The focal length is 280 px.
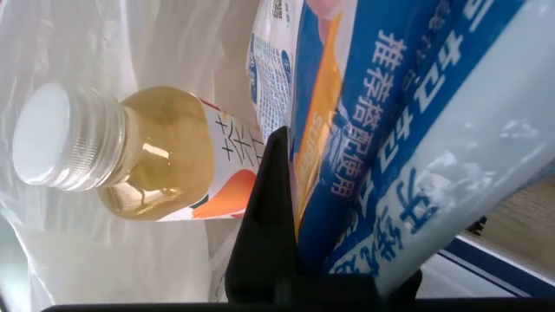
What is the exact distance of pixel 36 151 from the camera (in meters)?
0.10

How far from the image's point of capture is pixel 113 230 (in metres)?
0.20

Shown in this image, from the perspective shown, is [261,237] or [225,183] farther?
[225,183]

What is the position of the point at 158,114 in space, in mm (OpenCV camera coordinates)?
(-53, -18, 126)

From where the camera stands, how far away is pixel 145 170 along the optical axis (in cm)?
12.0

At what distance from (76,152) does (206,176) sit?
5.3 centimetres

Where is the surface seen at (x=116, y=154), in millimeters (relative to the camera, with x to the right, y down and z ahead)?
(-61, 0, 108)

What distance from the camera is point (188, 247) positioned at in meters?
0.23

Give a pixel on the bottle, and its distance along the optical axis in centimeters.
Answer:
(139, 160), 11.7 centimeters

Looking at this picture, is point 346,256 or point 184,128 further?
point 184,128

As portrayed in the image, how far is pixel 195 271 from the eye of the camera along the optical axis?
0.23 metres

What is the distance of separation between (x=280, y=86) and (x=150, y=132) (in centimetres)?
5.9

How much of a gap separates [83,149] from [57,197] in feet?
0.32

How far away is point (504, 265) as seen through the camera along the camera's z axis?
13.7cm

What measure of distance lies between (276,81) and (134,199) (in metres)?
0.08

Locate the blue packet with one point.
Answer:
(416, 129)

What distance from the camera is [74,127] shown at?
95 millimetres

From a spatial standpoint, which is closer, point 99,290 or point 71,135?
point 71,135

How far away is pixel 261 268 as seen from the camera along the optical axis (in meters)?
0.08
